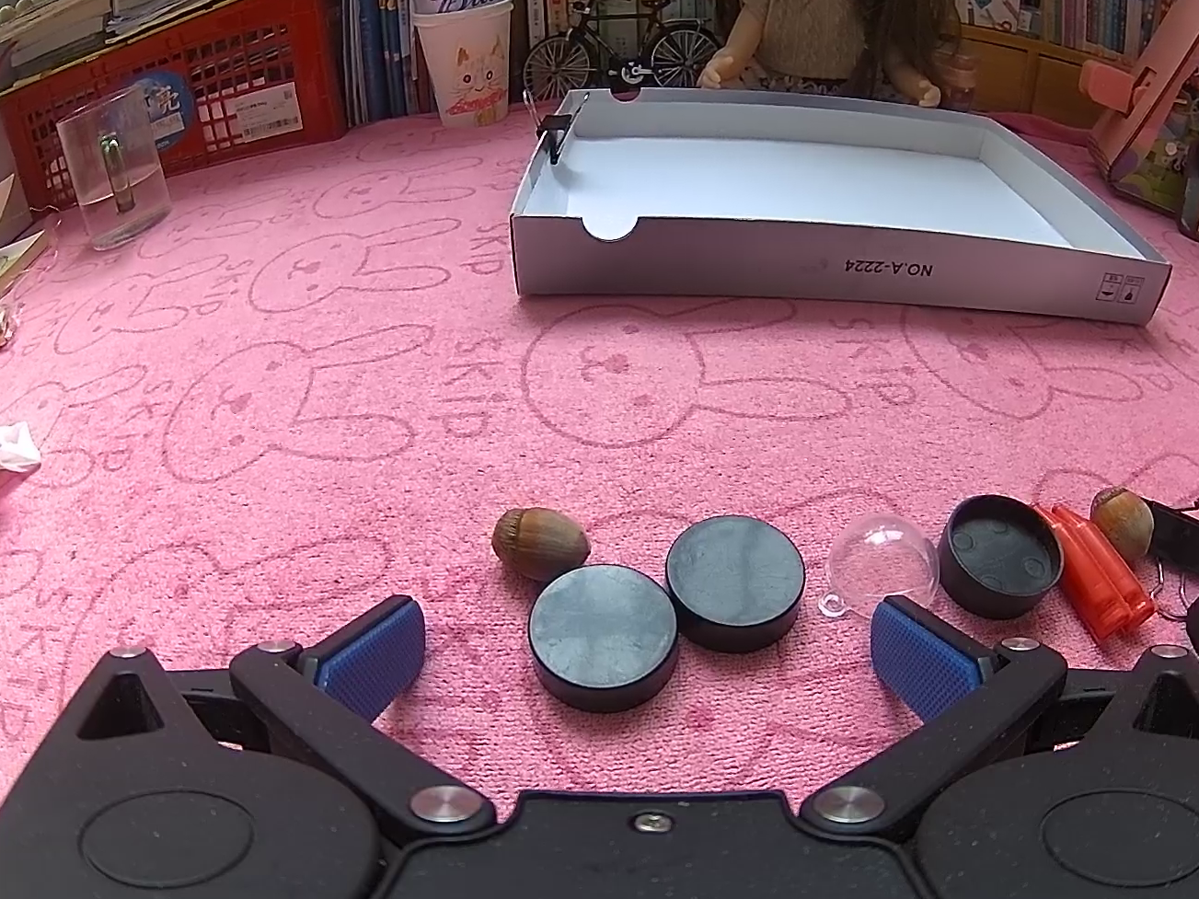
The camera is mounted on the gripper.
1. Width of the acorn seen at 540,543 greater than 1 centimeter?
Yes
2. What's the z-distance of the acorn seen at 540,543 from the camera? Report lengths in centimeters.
16.0 centimeters
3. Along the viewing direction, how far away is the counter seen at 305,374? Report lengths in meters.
0.235 meters
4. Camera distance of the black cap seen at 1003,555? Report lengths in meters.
0.162 meters
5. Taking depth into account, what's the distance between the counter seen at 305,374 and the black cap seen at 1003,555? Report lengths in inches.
9.5 inches
